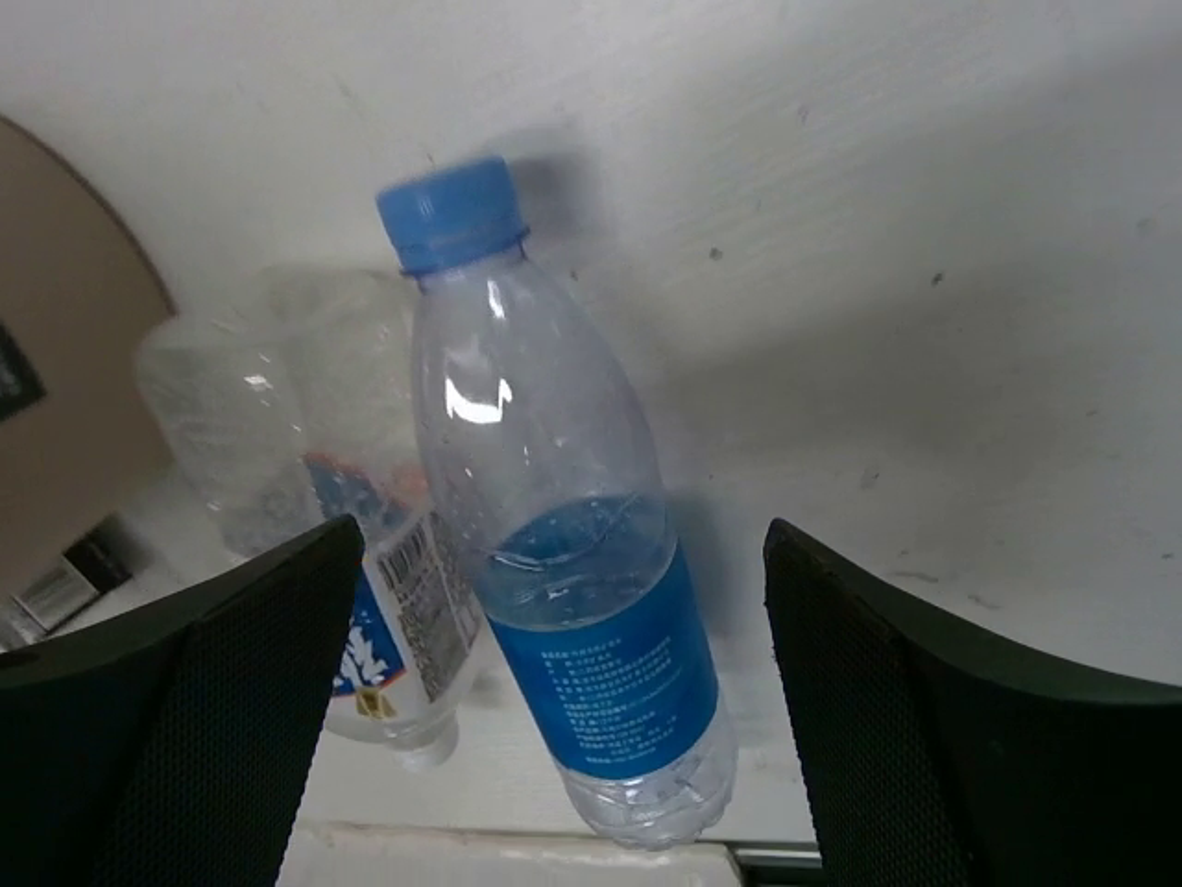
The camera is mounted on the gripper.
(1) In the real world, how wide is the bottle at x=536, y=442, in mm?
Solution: Approximately 63 millimetres.
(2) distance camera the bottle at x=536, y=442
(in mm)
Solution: Approximately 196 millimetres.
